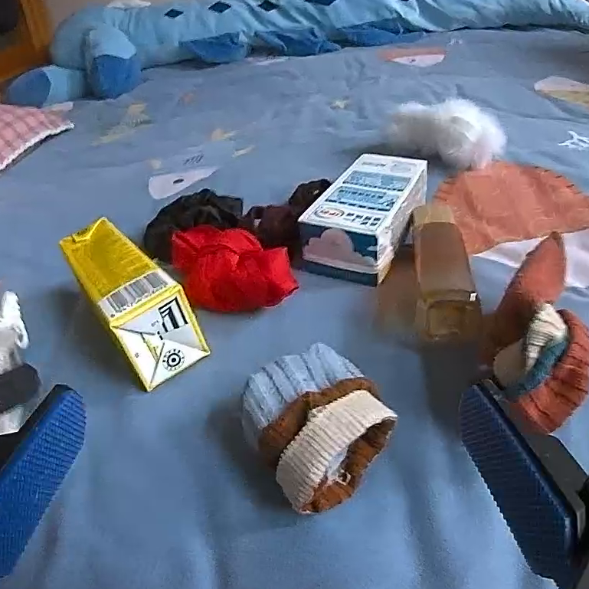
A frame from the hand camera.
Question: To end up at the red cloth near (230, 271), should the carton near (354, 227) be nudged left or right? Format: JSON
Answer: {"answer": "left"}

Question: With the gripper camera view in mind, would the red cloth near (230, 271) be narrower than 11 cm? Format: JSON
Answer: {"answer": true}

